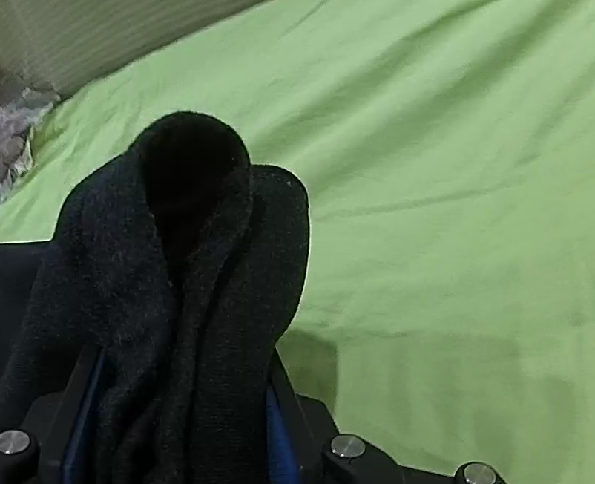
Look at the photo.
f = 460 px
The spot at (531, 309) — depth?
Around 159 millimeters.

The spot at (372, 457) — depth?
Around 79 millimeters.

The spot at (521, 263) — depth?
Around 173 millimeters.

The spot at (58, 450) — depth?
Around 68 millimeters.

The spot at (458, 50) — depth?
Around 249 millimeters.

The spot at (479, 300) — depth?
Around 174 millimeters.

